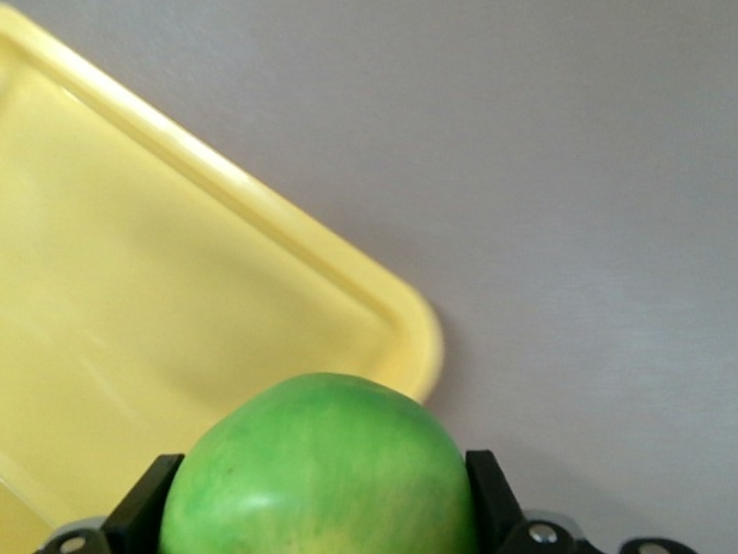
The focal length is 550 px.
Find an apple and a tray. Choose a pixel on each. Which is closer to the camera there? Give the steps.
Apple: at (325, 495), depth ≈ 11.5 cm
Tray: at (113, 284), depth ≈ 31.2 cm
Compare the depths: 11.5 < 31.2
Closer to the camera: apple
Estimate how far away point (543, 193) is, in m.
0.278
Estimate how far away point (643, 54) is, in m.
0.270
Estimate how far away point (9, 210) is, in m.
0.323
